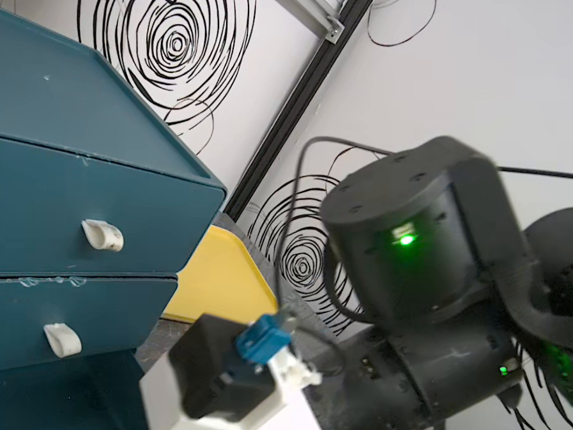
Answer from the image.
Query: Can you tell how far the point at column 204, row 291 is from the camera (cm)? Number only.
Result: 61.5
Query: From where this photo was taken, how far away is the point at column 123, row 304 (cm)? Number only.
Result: 28.4
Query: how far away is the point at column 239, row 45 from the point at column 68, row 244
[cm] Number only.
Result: 64.0
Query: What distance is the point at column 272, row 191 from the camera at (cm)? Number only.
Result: 97.5
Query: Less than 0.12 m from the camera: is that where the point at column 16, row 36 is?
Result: no
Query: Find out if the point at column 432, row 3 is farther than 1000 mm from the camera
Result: no
